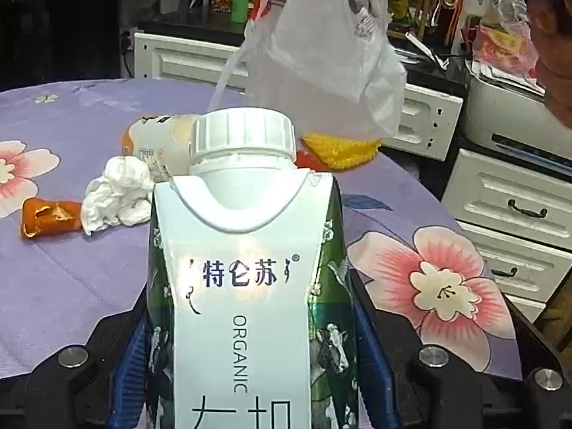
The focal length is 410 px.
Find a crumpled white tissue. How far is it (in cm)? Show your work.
Location: (119, 193)
Opposite edges: (108, 160), (122, 225)
Apparent span = √((122 - 108)² + (225 - 160)²) = 66 px
True span ≈ 5.7 cm
Depth = focal length × true span / apparent span = 410 × 5.7 / 66 = 35.4 cm
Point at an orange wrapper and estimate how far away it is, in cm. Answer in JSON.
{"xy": [47, 216], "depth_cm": 30.5}
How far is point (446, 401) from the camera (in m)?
0.061
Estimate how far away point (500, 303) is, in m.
0.290
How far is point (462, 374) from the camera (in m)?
0.068
